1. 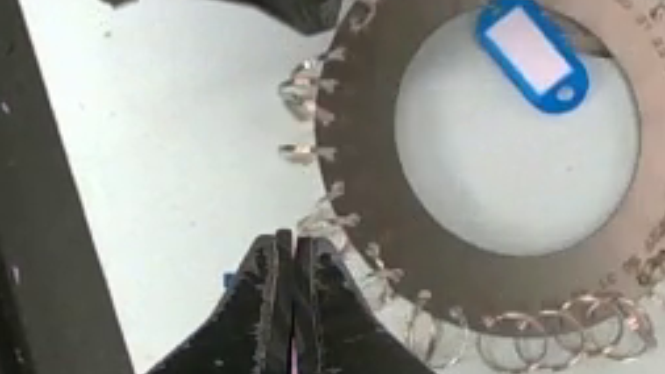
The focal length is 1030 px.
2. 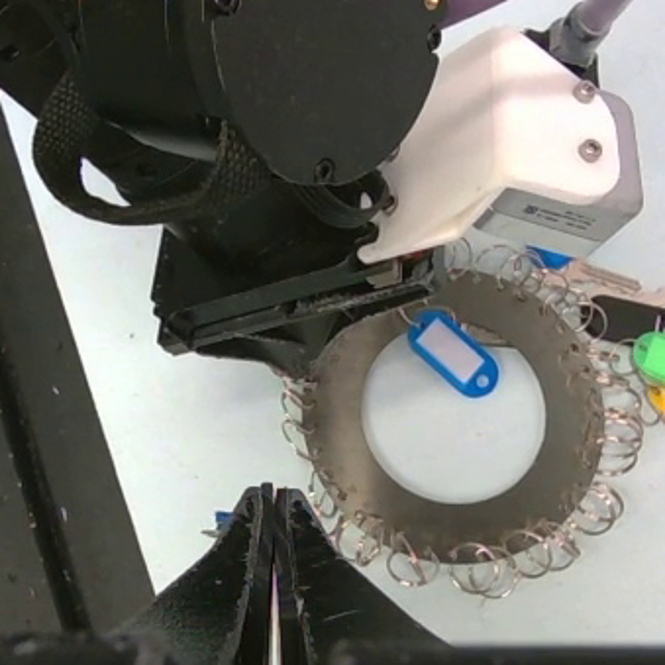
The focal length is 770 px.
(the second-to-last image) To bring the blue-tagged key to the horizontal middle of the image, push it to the left.
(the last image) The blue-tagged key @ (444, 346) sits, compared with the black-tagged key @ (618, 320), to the left in the photo.
